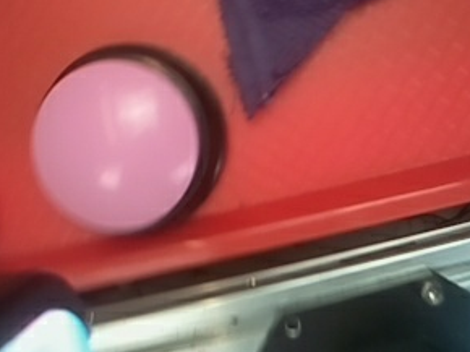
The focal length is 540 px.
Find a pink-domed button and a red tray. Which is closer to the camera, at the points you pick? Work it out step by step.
Pink-domed button: at (127, 137), depth ≈ 21.9 cm
Red tray: at (436, 99), depth ≈ 24.8 cm
Comparison: 21.9 < 24.8
Closer to the camera: pink-domed button
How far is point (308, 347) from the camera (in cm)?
22.0
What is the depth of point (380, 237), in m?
0.243
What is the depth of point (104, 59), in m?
0.225
